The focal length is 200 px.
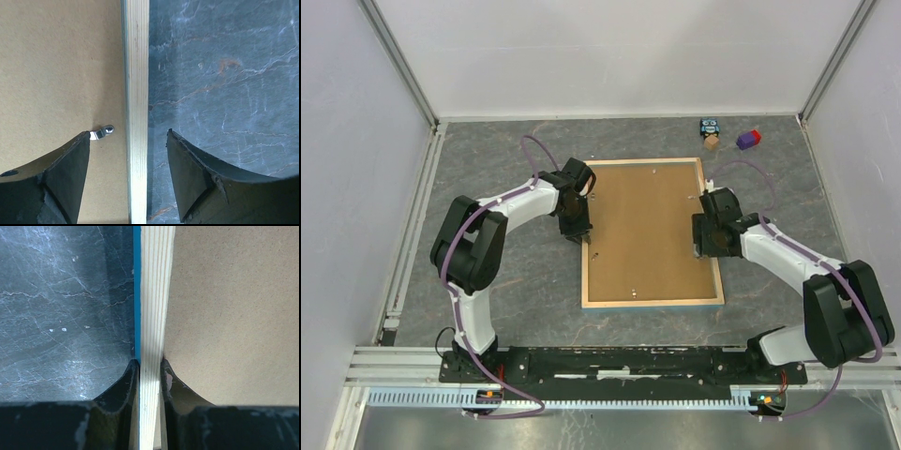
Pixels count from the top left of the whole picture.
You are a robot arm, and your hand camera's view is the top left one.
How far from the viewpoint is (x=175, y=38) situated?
153mm

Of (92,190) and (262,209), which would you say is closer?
(262,209)

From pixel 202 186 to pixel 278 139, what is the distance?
0.529 feet

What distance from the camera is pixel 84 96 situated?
15.2 centimetres

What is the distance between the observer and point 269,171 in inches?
8.57

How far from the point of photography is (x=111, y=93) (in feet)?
0.506

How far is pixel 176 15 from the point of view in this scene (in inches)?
5.79

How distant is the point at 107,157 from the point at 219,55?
125mm

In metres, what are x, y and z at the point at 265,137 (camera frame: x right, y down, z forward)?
(0.108, 0.024, 0.200)

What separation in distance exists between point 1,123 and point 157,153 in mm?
134

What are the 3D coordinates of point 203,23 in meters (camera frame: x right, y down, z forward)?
(0.039, -0.065, 0.152)

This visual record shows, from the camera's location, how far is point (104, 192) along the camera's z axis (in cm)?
18.7

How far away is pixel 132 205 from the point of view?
0.194 m

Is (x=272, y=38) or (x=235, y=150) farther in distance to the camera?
(x=235, y=150)

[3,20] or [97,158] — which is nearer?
[3,20]

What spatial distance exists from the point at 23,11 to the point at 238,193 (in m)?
0.156

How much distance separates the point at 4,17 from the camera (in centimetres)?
12.3
